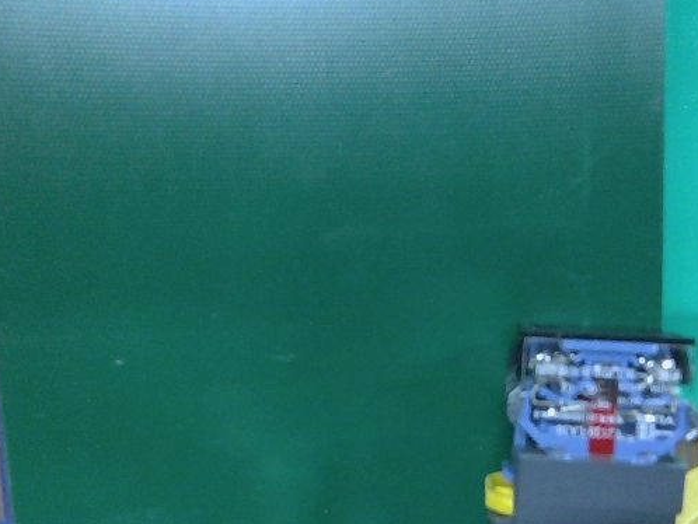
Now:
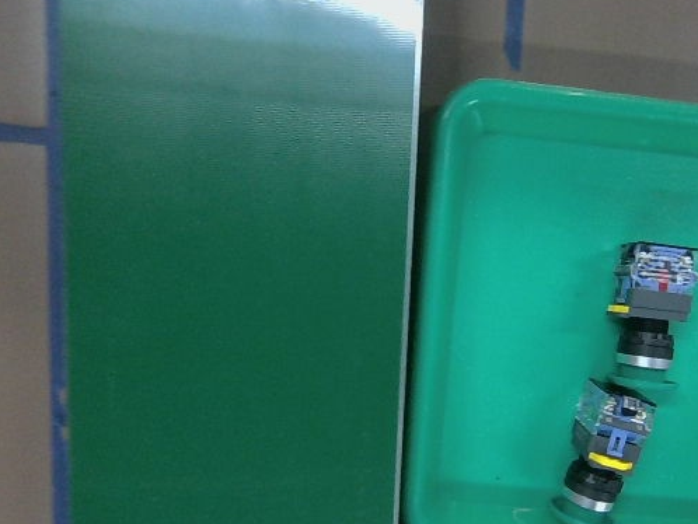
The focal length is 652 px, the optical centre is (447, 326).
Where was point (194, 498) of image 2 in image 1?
[254, 310]
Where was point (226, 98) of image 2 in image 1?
out of view
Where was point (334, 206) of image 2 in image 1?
out of view
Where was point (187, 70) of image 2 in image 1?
out of view
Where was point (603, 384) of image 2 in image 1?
out of view
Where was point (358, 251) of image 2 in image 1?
out of view
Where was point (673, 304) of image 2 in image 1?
out of view
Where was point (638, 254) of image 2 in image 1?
out of view
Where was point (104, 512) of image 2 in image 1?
[71, 356]
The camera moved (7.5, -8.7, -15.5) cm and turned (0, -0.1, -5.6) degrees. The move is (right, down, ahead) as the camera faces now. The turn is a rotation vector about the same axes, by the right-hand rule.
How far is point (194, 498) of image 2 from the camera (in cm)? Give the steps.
Same point in image 1: (254, 310)
Lens distortion: small
Corrected for the turn = (254, 310) rotated by (0, 0.1, 5.6) degrees = (258, 291)
Shift in y = 291 - 498 = -207 px
Pixels from centre = 291 - 326 = -35 px
Depth = (focal length * move down - pixels from centre * move ahead) / shift = (652 * (-8.7) - (-35) * (-15.5)) / (-207) = (-5672.4 - 542.5) / (-207) = -6214.9 / (-207) = 30.0 cm
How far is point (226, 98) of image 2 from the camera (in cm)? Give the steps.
Same point in image 1: out of view, so can't triangulate
Depth ~ 28.0 cm
